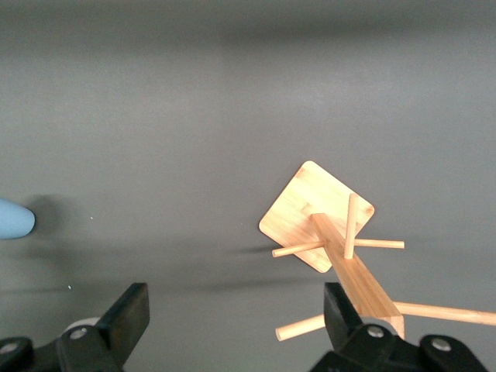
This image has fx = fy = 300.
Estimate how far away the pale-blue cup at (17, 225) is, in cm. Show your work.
Physical size: about 6.3 cm
Endpoints: (17, 204), (17, 237)
Size in the image = 237 - 204 = 33 px
Depth = focal length * physical size / size in the image = 300 * 6.3 / 33 = 57.3 cm
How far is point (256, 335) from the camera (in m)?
0.604
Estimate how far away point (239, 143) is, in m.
0.551
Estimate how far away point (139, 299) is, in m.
0.138
